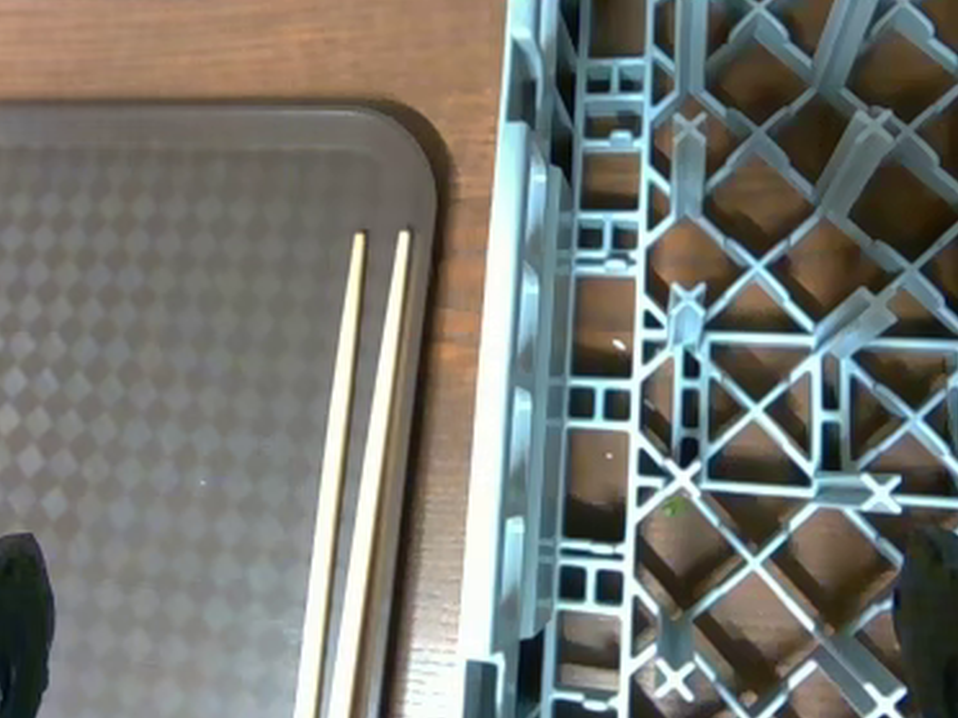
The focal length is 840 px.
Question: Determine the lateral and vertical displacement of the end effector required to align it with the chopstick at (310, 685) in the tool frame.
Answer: left by 7.0 cm, then down by 20.9 cm

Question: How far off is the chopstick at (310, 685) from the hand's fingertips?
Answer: about 27.6 cm

